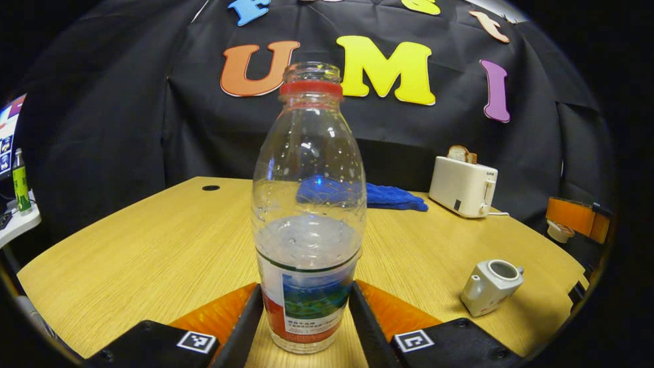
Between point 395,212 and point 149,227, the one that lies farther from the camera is point 395,212.
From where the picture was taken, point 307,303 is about 9.7 cm away.
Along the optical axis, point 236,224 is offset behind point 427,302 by 16.3 cm.
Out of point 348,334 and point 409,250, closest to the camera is point 348,334.
